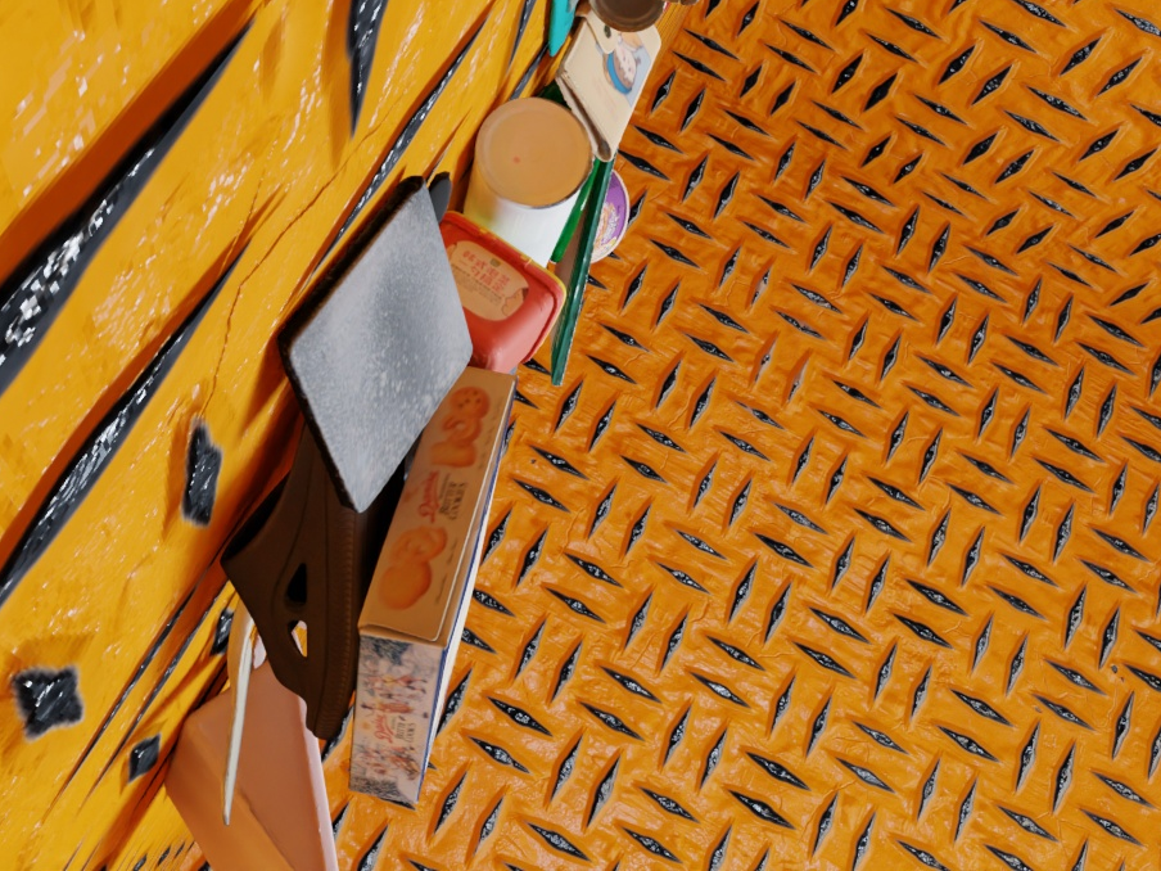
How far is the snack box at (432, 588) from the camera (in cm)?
65.7
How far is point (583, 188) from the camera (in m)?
0.839
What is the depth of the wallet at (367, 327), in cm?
51.3
